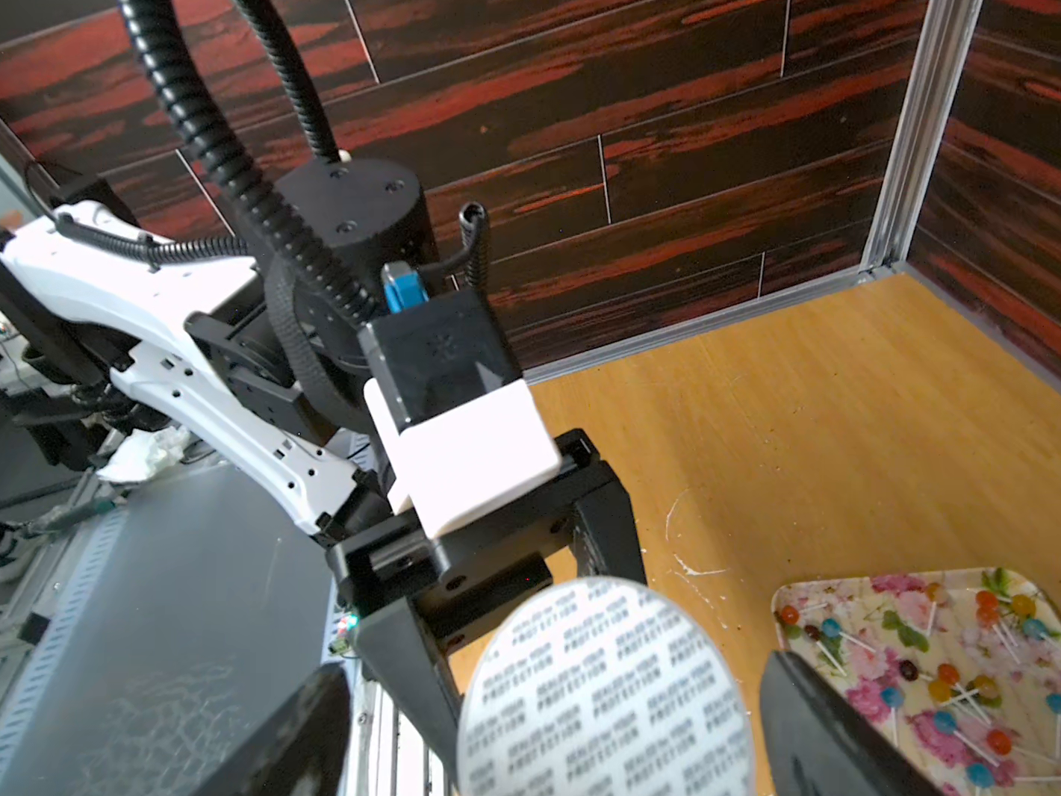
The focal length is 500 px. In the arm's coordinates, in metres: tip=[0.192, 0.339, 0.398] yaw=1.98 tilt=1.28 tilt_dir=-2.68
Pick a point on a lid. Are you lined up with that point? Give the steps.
Lid: at (602, 716)
Spot straight below the gripper: (549, 685)
Offset right in the image ~ 0.010 m
Offset up in the image ~ -0.005 m
Image right, in the arm's axes = (cos(yaw), sin(yaw)) = (cos(1.98), sin(1.98)) = (-0.398, 0.917)
Image up, in the arm's axes = (-sin(yaw), cos(yaw)) = (-0.917, -0.398)
Move = offset right * image right + offset up * image up = 0.010 * (-0.398, 0.917) + (-0.005) * (-0.917, -0.398) = (0.001, 0.011) m
New position = tip + move = (0.192, 0.339) + (0.001, 0.011) = (0.193, 0.350) m
Length of the move = sqrt(0.001**2 + 0.011**2) = 0.011 m
Lined up (within 0.02 m)? 0.011 < 0.02, so yes
